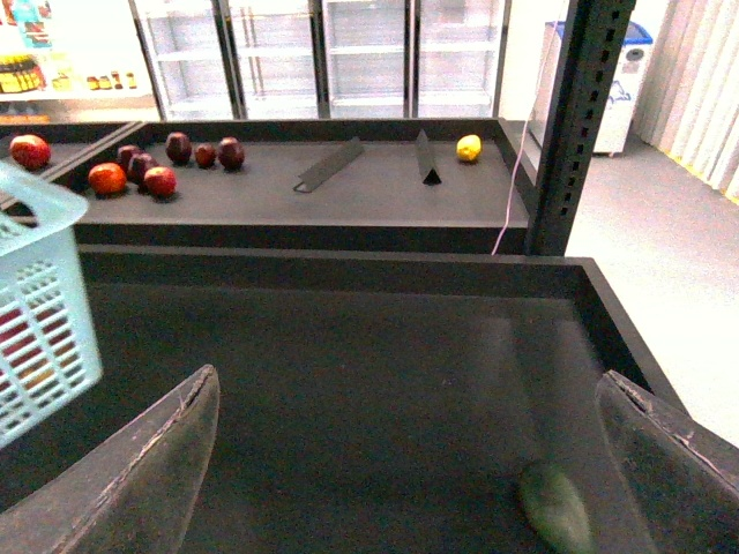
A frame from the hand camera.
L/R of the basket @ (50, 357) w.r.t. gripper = left
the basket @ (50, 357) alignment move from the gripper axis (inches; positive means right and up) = -11.1, -7.1
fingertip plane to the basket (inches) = 9.0
